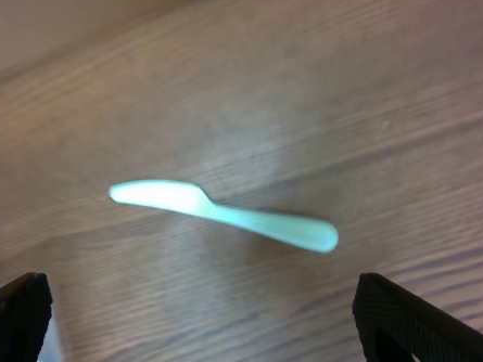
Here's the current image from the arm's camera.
The forward offset of the pale utensil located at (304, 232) from the gripper's fingertips along the gripper's axis is 15 centimetres.
The arm's lateral step to align the jaws with the pale utensil is 8 centimetres right.
